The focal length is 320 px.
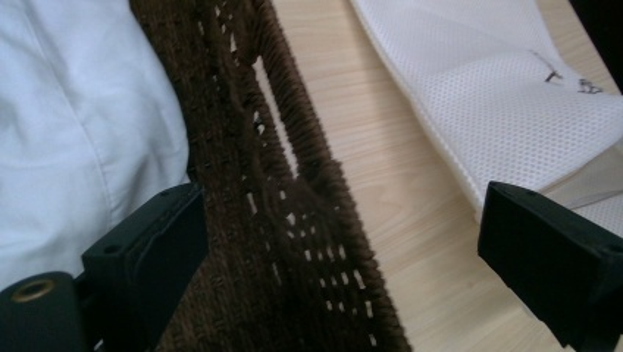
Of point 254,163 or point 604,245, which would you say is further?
point 254,163

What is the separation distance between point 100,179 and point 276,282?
0.13 meters

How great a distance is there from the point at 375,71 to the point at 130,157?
231mm

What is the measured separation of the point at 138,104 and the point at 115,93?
0.044 feet

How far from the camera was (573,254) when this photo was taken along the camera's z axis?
64 mm

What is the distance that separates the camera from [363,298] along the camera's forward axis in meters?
0.14

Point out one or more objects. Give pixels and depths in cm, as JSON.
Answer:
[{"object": "white cloth", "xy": [81, 138], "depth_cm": 15.0}]

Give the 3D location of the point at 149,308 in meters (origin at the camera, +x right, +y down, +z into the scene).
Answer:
(-0.032, 0.027, 0.063)

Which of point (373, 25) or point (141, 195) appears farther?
point (373, 25)

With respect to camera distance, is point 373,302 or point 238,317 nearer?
point 373,302

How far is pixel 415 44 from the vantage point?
311 mm

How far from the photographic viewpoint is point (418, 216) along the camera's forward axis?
27.9 cm

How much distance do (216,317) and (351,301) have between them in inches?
3.98

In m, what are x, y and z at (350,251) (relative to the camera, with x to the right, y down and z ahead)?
(0.017, 0.033, 0.138)

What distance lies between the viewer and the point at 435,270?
27.0 cm

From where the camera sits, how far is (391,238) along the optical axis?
0.27m

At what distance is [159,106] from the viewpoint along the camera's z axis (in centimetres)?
19.2

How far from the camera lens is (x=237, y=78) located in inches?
7.94
